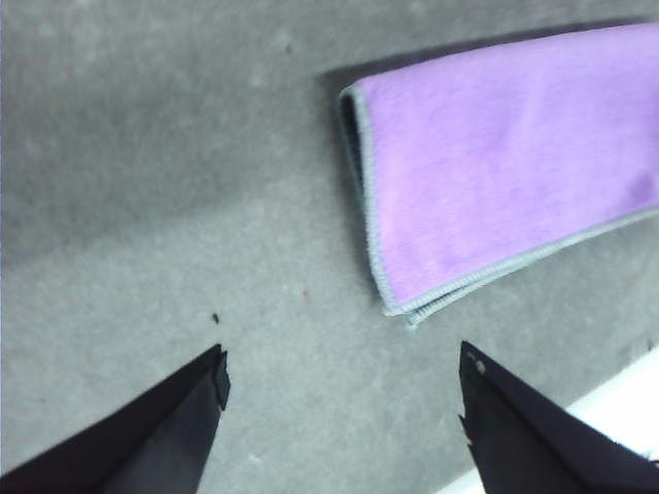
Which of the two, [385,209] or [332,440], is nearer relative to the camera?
[385,209]

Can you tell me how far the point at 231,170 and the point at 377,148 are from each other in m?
0.066

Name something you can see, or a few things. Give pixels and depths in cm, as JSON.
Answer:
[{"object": "cloth", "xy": [506, 166], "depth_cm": 25.8}]

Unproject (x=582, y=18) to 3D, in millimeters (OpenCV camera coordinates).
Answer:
(143, -137, 281)

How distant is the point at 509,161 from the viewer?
0.258 meters

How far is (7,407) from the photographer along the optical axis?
18.2cm

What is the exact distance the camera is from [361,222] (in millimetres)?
237

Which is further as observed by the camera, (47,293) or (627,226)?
(627,226)

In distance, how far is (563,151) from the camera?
0.276m

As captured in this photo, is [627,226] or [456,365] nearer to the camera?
[456,365]

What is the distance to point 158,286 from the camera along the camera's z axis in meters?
0.201

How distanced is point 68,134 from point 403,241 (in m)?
0.151

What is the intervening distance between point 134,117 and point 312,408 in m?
0.159

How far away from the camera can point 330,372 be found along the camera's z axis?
24.2cm

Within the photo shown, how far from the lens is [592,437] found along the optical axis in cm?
8.3

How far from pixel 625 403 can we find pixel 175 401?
36.3cm

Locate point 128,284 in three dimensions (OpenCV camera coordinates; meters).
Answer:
(-0.089, 0.016, 0.195)

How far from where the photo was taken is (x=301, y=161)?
219mm
